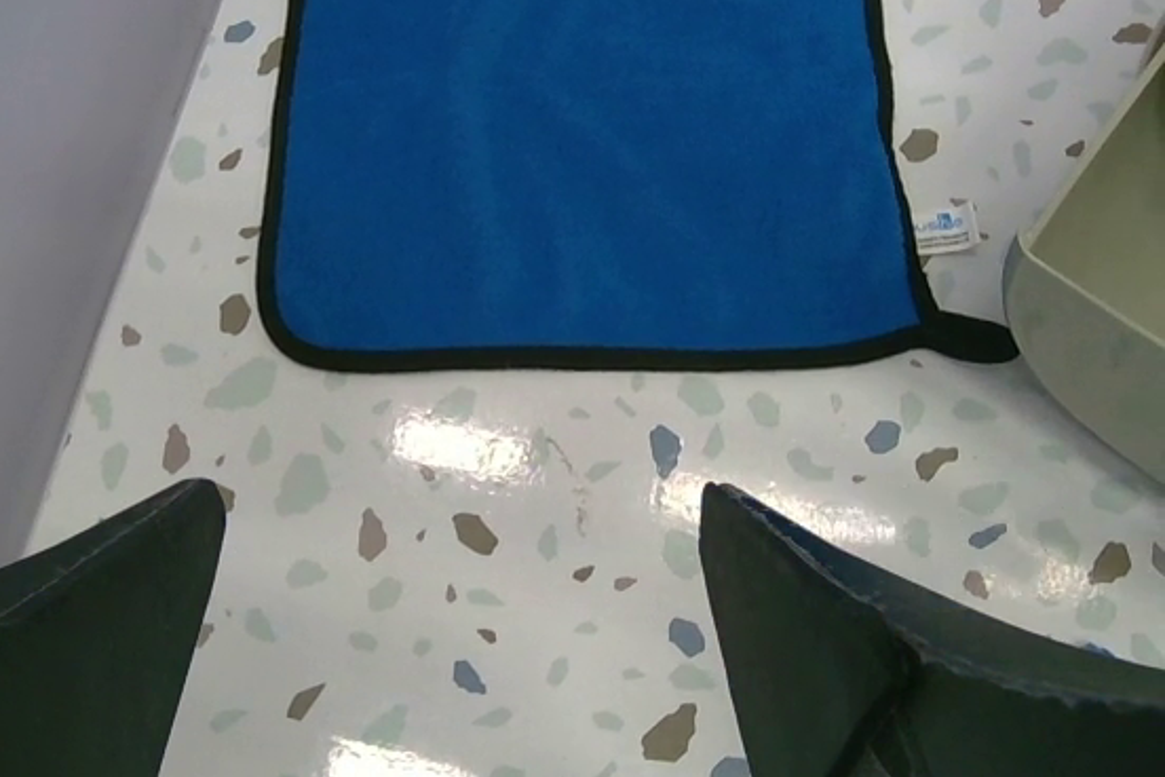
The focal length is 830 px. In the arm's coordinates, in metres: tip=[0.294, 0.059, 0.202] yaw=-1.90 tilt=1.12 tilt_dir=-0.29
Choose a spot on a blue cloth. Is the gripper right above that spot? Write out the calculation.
Blue cloth: at (577, 123)
Spot straight below the gripper: (519, 552)
Error right in the image ≈ 0.028 m
Error up in the image ≈ 0.189 m
Image right, in the arm's axes = (cos(yaw), sin(yaw)) = (cos(-1.90), sin(-1.90)) = (-0.323, -0.946)
Image up, in the arm's axes = (-sin(yaw), cos(yaw)) = (0.946, -0.323)
Move = error right × image right + error up × image up = 0.028 × (-0.323, -0.946) + 0.189 × (0.946, -0.323) = (0.170, -0.088) m
Target = tip + move = (0.294, 0.059) + (0.170, -0.088) = (0.464, -0.029) m
Length of the move = √(0.170² + (-0.088)²) = 0.191 m
Lined up (within 0.02 m)? 0.191 ≥ 0.02, so no
